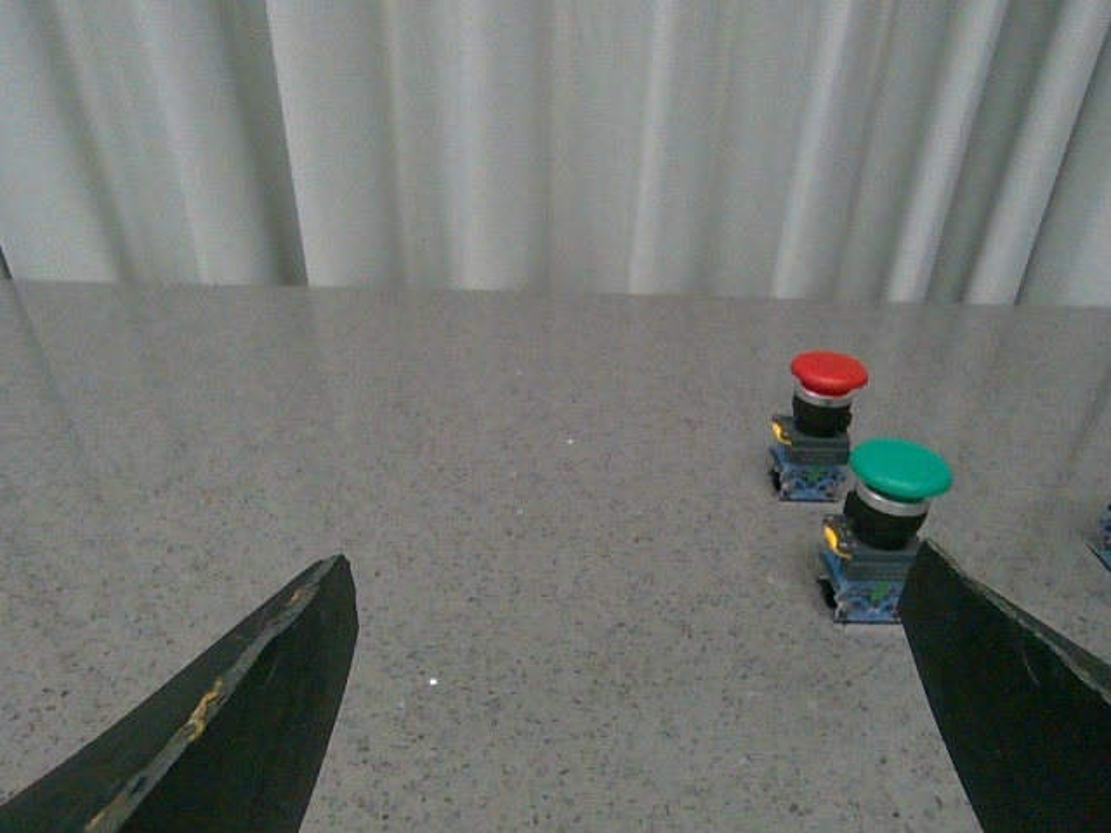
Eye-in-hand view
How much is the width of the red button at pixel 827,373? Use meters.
0.036 m.
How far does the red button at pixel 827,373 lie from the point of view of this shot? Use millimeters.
347 mm.
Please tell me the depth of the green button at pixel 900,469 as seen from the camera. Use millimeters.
274 mm.
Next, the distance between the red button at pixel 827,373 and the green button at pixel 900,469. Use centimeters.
8.5 cm.
